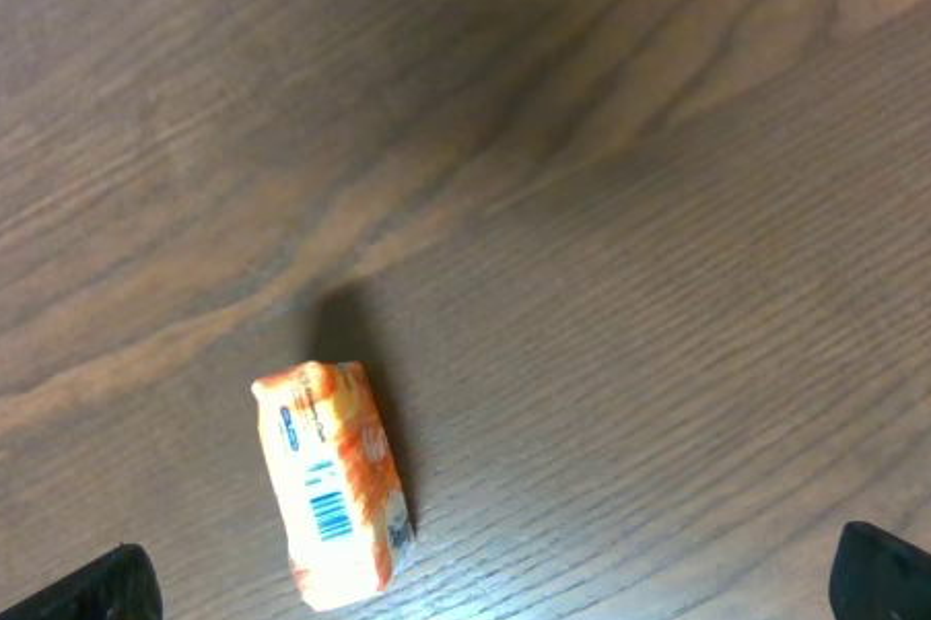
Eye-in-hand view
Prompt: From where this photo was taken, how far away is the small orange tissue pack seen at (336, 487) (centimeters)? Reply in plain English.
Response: The small orange tissue pack seen at (336, 487) appears at a camera distance of 20.5 centimeters.

